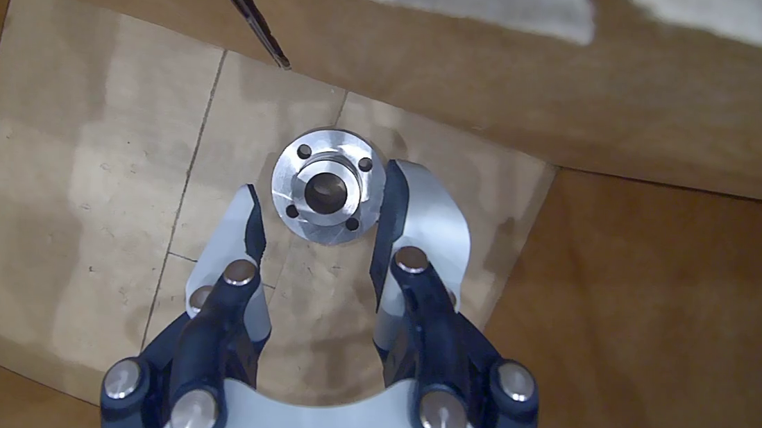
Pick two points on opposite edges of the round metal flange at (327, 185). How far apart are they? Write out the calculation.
True size ≈ 5.6 cm
Endpoints: (316, 242), (339, 129)
Size in the image = √((339 − 316)² + (242 − 129)²) = 115 px
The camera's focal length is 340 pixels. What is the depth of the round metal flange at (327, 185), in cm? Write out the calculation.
Depth = focal length × true size / size in the image = 340 × 5.6 / 115 = 16.6 cm
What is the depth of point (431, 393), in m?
0.058
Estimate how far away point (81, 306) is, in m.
0.187
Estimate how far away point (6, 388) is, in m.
0.182
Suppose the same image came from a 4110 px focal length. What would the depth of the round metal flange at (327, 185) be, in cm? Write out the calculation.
Depth = focal length × true size / size in the image = 4110 × 5.6 / 115 = 200.1 cm
